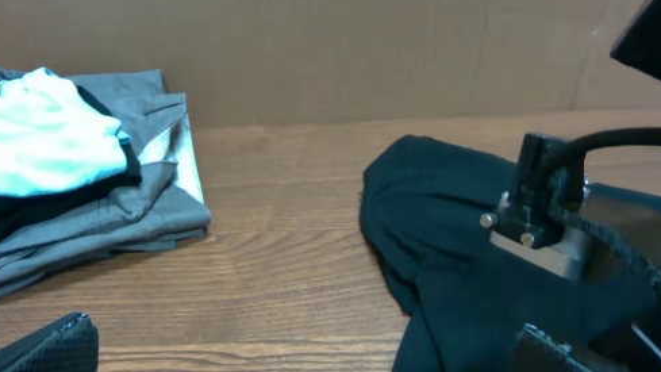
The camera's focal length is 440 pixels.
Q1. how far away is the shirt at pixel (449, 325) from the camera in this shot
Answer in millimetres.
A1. around 302 mm

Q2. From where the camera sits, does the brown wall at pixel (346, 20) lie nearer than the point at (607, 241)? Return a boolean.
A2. false

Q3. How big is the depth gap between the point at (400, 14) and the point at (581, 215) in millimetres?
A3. around 379 mm

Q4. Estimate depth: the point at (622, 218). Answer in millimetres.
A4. around 164 mm

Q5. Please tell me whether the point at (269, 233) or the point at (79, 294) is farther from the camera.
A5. the point at (269, 233)

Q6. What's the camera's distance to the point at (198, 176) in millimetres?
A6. around 453 mm

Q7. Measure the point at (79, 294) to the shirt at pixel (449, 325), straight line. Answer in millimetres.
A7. around 284 mm

